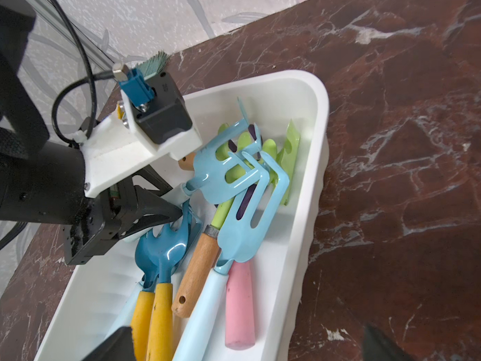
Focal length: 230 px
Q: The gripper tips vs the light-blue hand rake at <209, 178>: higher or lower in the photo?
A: The gripper tips are lower in the photo.
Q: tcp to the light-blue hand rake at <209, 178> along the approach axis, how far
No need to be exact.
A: Close to 0.16m.
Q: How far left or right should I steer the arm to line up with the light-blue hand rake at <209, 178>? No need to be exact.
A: Something like 0.04m to the left.
